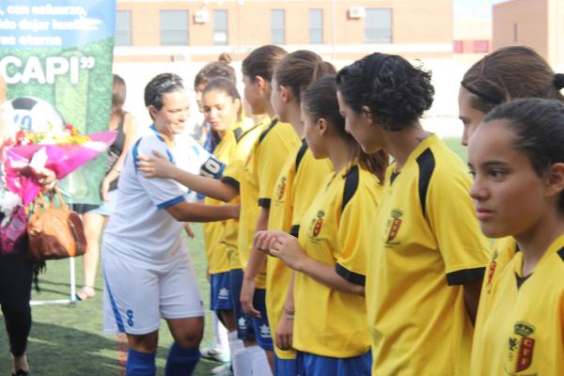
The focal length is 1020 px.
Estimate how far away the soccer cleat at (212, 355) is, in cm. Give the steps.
Endpoints: (200, 354), (227, 360)
Actual span ≈ 18.3 cm
Span in the image = √((227 − 200)² + (360 − 354)²) = 28 px
Depth = focal length × actual span ÷ span in the image = 1020 × 18.3 ÷ 28 = 666.6 cm
